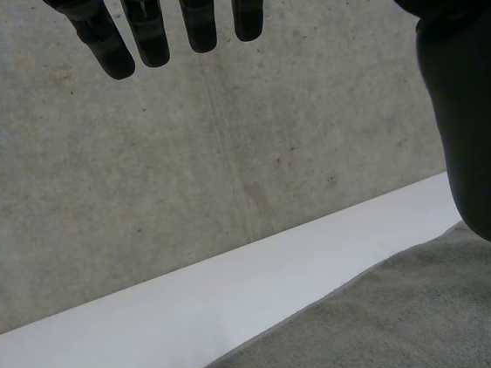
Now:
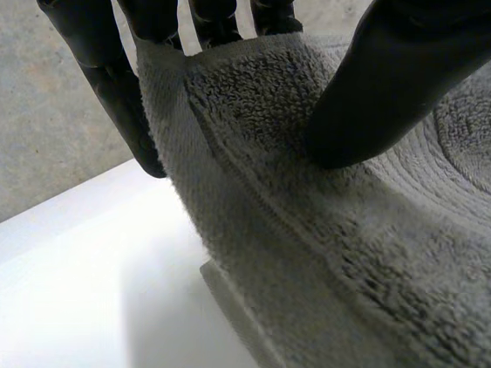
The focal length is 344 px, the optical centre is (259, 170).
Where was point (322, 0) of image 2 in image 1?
[307, 171]
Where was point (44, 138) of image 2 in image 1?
[66, 265]
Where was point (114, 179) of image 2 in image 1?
[108, 309]
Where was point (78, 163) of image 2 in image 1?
[86, 286]
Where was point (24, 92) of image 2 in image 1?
[60, 231]
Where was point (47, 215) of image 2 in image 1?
[49, 334]
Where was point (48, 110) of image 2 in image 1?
[74, 245]
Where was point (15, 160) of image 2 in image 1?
[41, 280]
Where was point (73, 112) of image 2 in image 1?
[92, 248]
